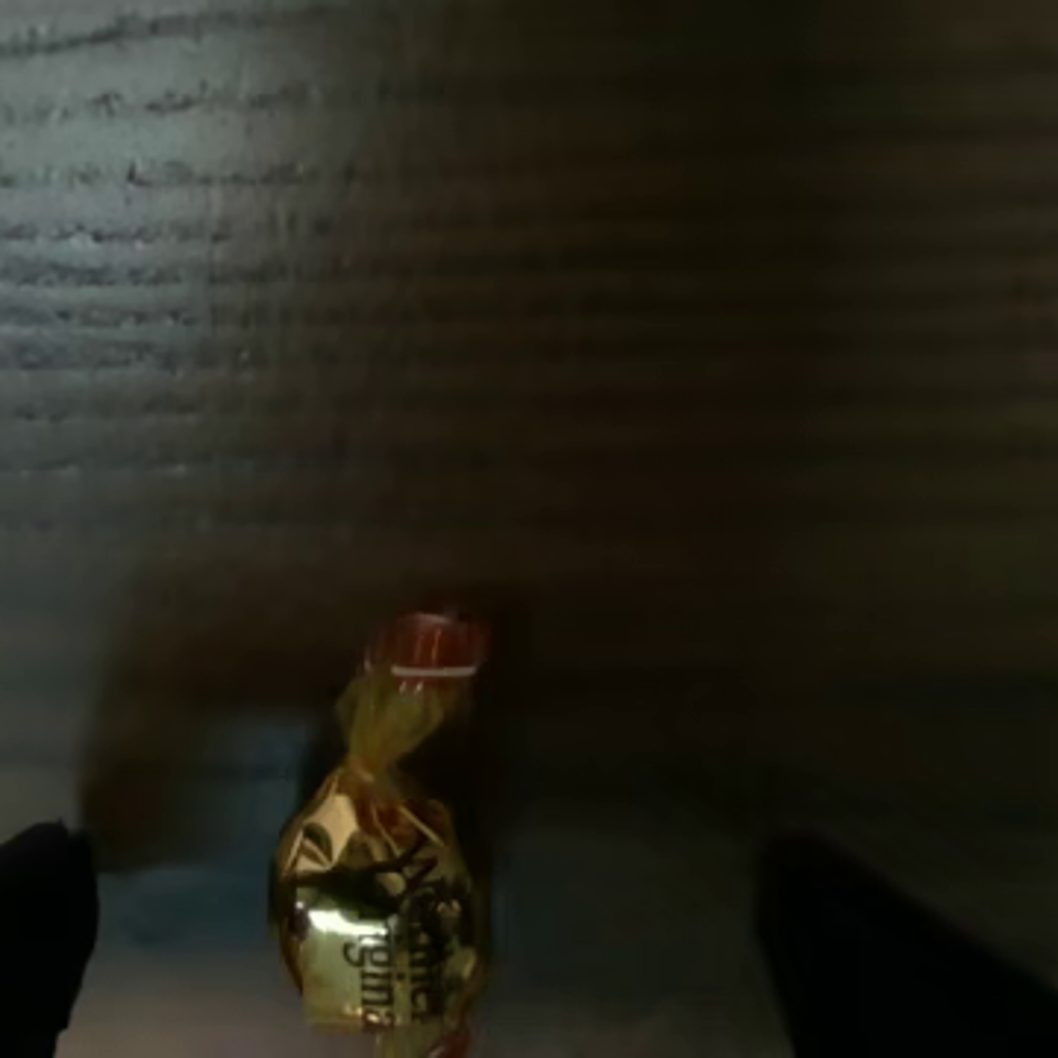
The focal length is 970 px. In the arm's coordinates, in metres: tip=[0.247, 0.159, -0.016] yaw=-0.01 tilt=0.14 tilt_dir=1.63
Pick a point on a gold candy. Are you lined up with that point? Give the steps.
Gold candy: pixel (374, 900)
Where the gripper would land: (441, 833)
Error right in the image ≈ -0.005 m
Error up in the image ≈ 0.003 m
Image right, in the arm's axes = (cos(yaw), sin(yaw)) = (cos(-0.01), sin(-0.01)) = (1.000, -0.010)
Image up, in the arm's axes = (-sin(yaw), cos(yaw)) = (0.010, 1.000)
Move = error right * image right + error up * image up = -0.005 * (1.000, -0.010) + 0.003 * (0.010, 1.000) = (-0.005, 0.003) m
Target = tip + move = (0.247, 0.159) + (-0.005, 0.003) = (0.242, 0.162) m
Distance to move = sqrt((-0.005)^2 + 0.003^2) = 0.006 m
Lined up (within 0.02 m)? 0.006 < 0.02, so yes
